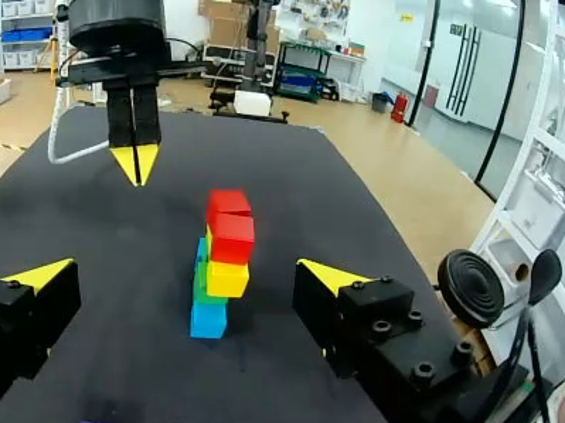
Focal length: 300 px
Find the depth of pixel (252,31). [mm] Approximately 2229mm.
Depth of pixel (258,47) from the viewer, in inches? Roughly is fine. It's roughly 90in from the lens.
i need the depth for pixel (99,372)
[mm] 199mm, roughly.
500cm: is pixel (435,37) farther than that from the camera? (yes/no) No.
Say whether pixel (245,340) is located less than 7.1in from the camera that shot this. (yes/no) No.
